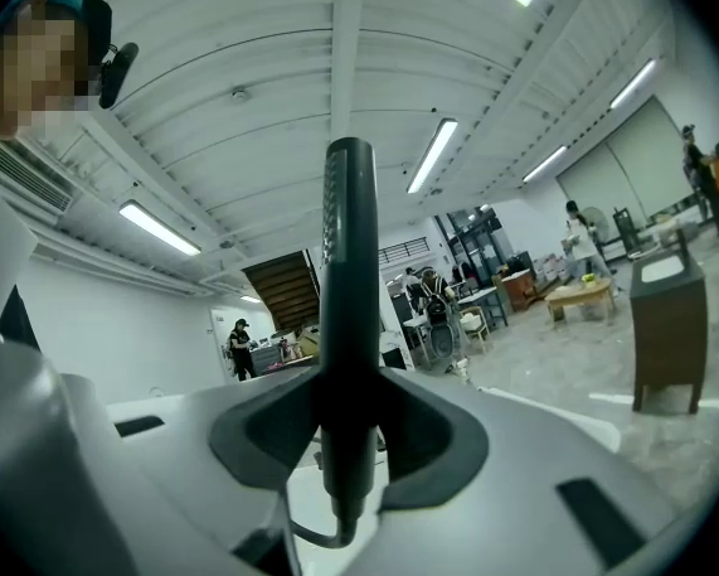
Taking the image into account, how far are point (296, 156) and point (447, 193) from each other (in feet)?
10.132

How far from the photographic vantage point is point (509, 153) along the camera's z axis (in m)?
2.433

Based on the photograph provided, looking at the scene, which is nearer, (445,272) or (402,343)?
(402,343)

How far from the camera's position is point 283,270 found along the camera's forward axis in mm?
3738

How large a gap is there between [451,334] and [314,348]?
77.78 inches

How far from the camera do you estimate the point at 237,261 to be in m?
3.147

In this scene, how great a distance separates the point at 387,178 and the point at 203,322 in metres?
4.509

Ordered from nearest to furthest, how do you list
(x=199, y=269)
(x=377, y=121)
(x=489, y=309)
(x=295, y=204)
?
(x=377, y=121) → (x=295, y=204) → (x=199, y=269) → (x=489, y=309)

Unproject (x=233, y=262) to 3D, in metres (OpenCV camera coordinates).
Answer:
(-2.390, -0.462, 3.171)

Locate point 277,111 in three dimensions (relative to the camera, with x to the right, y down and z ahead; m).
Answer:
(-0.626, -1.374, 1.062)

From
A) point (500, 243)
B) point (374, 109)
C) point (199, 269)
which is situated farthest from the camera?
point (500, 243)

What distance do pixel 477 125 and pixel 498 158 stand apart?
130.1 centimetres

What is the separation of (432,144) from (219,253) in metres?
3.428

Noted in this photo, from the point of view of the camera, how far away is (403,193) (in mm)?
2993

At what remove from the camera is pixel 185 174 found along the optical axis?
46.41 inches

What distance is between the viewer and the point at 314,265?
379.4 cm

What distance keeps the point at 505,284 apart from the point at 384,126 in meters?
3.995

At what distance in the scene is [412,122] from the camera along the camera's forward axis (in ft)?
5.132

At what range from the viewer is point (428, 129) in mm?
1698

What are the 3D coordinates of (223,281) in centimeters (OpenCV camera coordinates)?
(-278.3, -10.4, 337.3)

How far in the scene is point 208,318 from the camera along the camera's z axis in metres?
3.588

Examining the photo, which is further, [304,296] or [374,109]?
[304,296]

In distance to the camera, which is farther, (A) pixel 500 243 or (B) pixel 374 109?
(A) pixel 500 243
